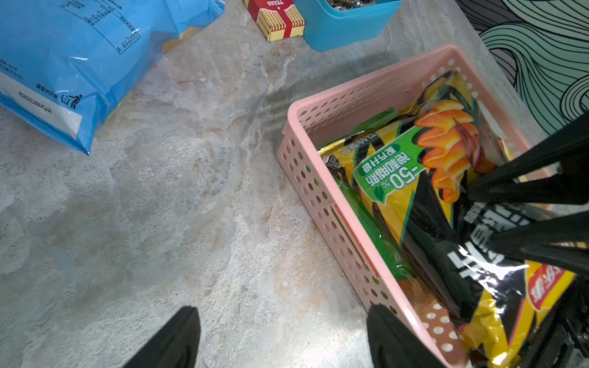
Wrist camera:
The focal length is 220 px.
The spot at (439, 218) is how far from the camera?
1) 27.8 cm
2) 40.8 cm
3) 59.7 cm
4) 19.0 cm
4

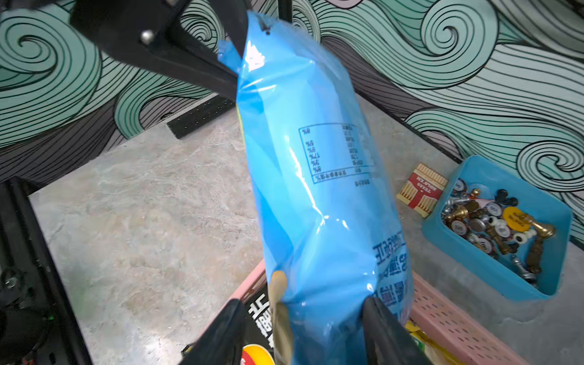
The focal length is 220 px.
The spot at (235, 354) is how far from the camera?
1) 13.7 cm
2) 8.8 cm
2

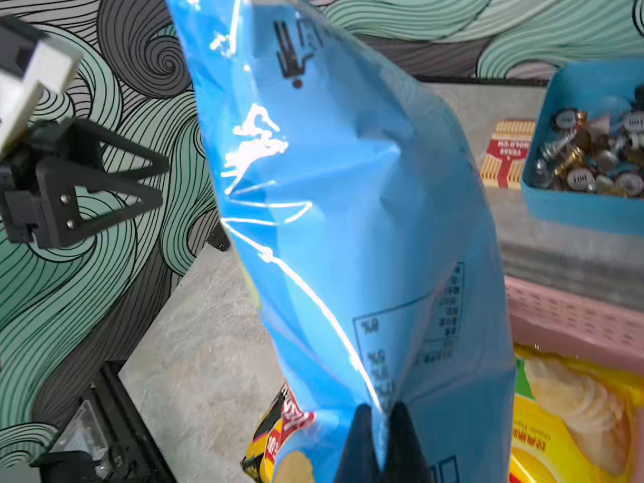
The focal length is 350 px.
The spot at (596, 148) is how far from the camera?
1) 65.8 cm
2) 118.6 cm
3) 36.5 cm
3

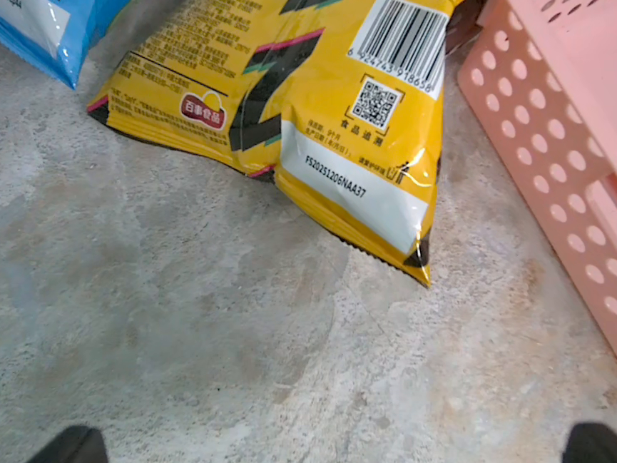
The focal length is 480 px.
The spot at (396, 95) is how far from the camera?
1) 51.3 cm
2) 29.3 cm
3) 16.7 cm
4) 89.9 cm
3

